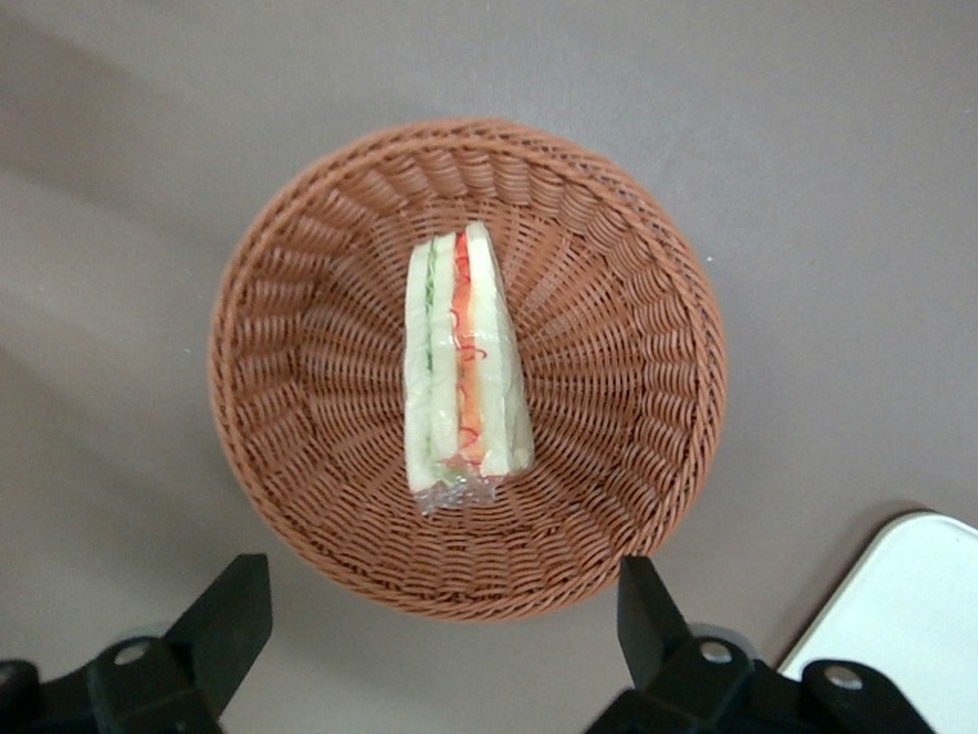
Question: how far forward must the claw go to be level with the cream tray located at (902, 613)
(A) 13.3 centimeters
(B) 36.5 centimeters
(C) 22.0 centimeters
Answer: (C)

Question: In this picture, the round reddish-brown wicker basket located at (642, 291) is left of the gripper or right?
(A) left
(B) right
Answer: (B)

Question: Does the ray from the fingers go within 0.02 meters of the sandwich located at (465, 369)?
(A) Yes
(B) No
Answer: (B)

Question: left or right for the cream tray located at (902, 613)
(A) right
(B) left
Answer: (A)

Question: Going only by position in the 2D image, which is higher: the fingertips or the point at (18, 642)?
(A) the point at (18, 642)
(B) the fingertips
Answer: (B)

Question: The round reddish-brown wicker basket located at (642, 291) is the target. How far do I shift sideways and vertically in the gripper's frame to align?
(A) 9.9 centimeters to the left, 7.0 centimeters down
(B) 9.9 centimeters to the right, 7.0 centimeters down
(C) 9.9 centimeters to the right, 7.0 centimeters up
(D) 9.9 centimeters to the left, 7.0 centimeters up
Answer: (C)

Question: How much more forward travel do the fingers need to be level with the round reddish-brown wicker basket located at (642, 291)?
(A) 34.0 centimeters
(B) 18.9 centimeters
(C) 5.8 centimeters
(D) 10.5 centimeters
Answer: (B)

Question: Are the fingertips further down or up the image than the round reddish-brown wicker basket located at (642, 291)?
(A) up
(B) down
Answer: (B)

